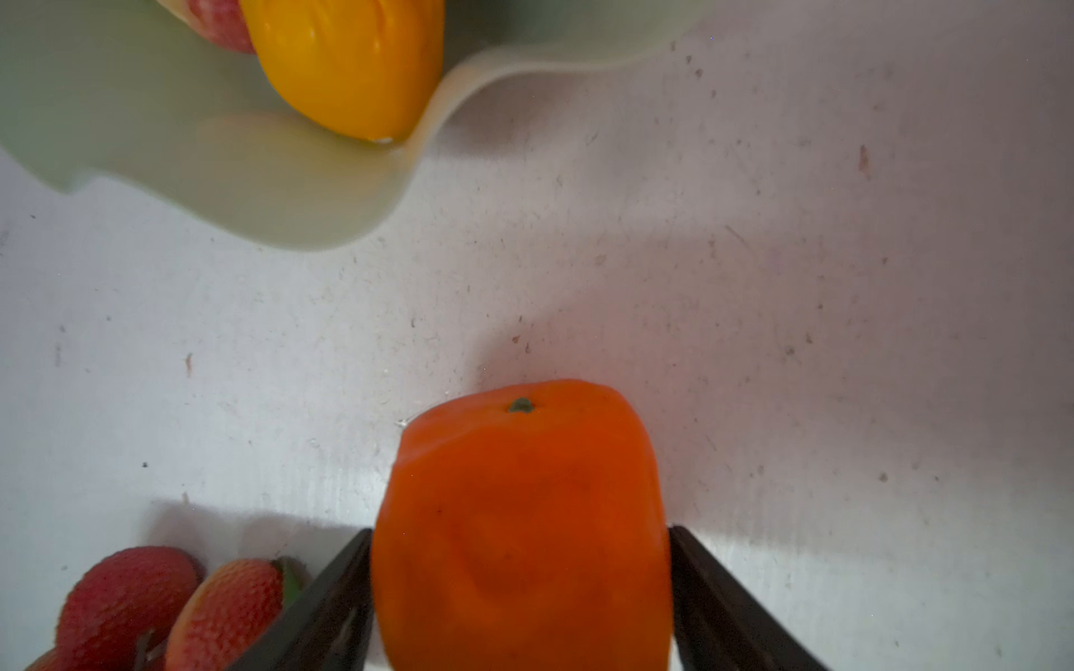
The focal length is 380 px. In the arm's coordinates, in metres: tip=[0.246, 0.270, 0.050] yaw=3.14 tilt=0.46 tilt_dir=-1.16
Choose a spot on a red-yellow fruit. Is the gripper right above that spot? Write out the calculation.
Red-yellow fruit: at (128, 599)
Spot straight below the gripper: (536, 478)
Offset right in the picture ≈ -0.146 m
Offset up in the picture ≈ -0.042 m
Picture right, in the arm's axes = (cos(yaw), sin(yaw)) = (cos(3.14), sin(3.14)) = (-1.000, 0.002)
Picture up, in the arm's axes = (-sin(yaw), cos(yaw)) = (-0.002, -1.000)
Move = offset right · picture right + offset up · picture up = -0.146 · (-1.000, 0.002) + (-0.042) · (-0.002, -1.000) = (0.146, 0.042) m
Goal = tip + move = (0.246, 0.270) + (0.146, 0.042) = (0.392, 0.312) m
Length of the move = √(0.146² + 0.042²) = 0.152 m
Lined up (within 0.02 m)? 0.152 ≥ 0.02, so no
